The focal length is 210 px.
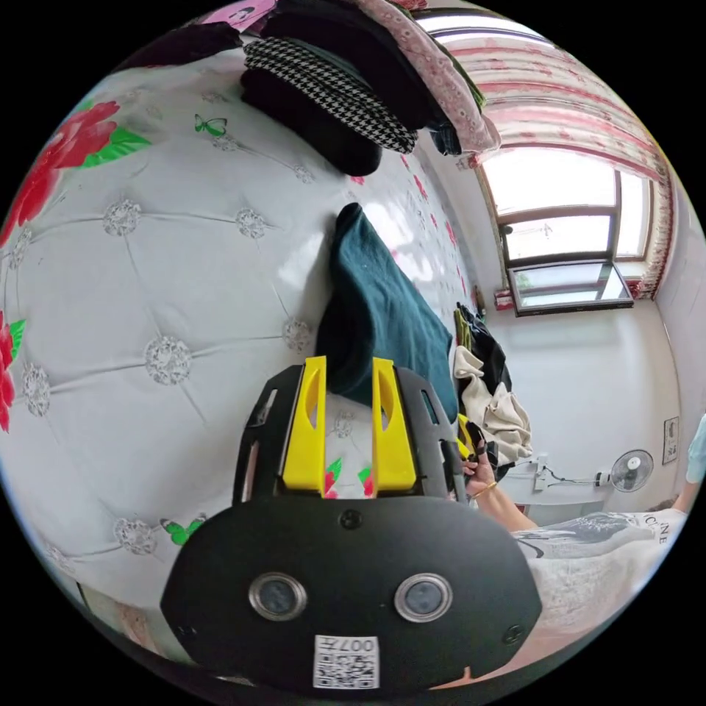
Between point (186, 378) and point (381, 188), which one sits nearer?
point (186, 378)

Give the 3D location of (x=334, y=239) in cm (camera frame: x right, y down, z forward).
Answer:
(-3.1, -18.6, 29.3)

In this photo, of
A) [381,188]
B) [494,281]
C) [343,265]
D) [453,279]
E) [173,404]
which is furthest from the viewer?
[494,281]

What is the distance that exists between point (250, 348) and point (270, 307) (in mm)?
51

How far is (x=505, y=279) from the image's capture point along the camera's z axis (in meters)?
2.020

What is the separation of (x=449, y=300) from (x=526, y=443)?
98.0cm

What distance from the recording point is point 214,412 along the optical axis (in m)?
0.155

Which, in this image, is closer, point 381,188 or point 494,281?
point 381,188

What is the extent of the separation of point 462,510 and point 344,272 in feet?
0.897

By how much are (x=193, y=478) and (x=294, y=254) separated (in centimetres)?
26.7

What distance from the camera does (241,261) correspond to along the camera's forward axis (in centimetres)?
18.2

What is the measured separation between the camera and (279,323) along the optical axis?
218mm

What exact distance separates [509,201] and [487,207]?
1.483ft

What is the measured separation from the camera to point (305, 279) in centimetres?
25.0

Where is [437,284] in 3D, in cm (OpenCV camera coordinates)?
(34.5, -30.4, 78.9)

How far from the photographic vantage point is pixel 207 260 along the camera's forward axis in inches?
6.05

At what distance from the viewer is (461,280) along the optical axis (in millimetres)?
1441

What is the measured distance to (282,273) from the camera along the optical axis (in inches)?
8.78

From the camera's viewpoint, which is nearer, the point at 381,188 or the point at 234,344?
the point at 234,344

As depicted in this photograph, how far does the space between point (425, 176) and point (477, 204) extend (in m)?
0.706

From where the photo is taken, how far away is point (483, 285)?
2.200 metres

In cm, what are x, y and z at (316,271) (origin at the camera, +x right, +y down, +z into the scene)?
(-5.2, -11.8, 26.6)

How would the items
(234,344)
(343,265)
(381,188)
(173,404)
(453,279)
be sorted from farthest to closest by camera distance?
(453,279) > (381,188) > (343,265) > (234,344) > (173,404)
